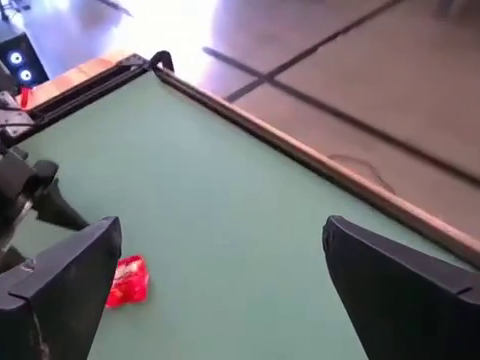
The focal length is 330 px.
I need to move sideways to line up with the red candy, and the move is 9.8 centimeters to the left.
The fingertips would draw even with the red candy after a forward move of 24.6 centimeters.
